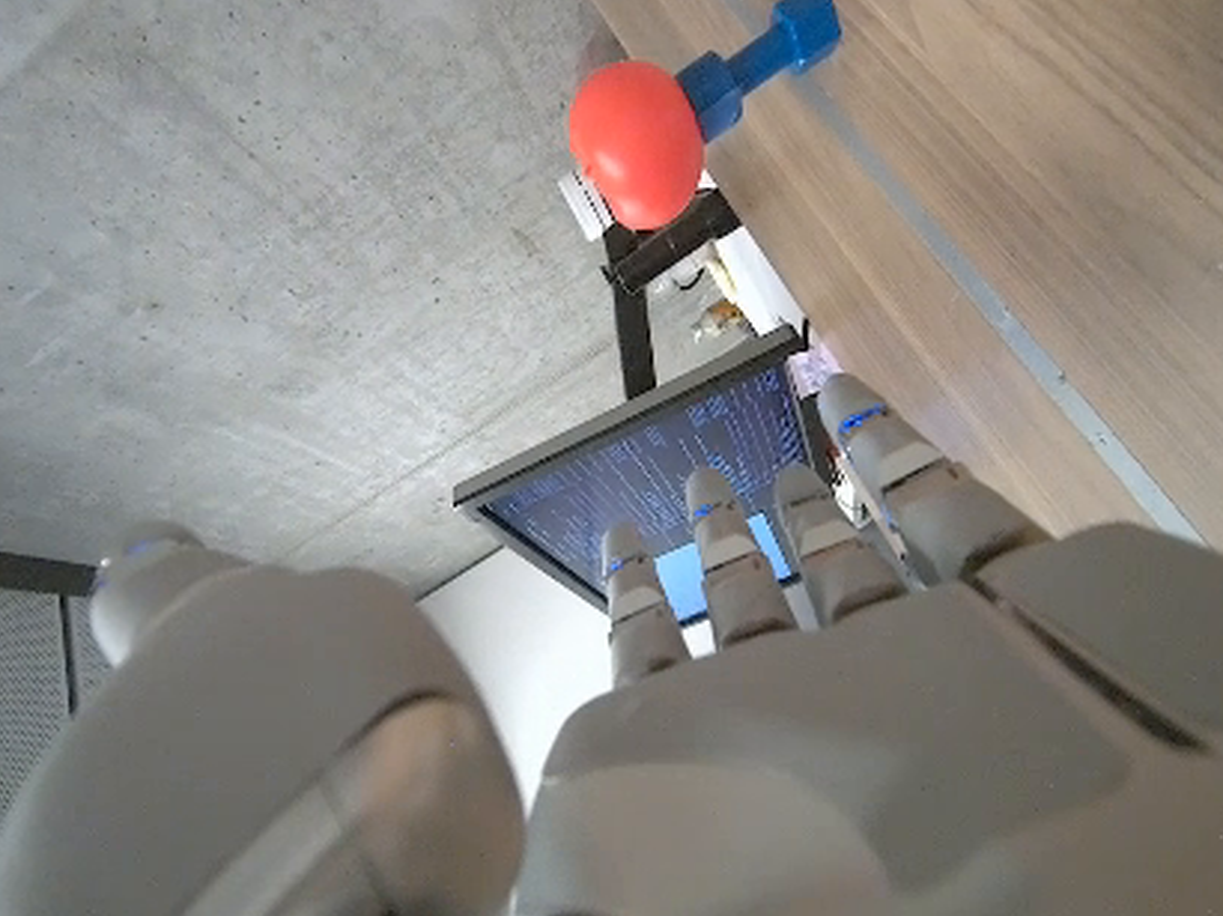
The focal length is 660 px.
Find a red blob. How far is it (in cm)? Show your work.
Pixel: (636, 123)
Edge pixels: (583, 172), (692, 117)
Span in the image = √((692 − 583)² + (172 − 117)²) = 122 px
Physical span ≈ 5.0 cm
Distance = focal length × physical span / span in the image = 660 × 5.0 / 122 = 27.0 cm
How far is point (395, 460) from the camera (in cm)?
178.2
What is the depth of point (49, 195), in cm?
90.7
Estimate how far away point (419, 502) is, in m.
2.02
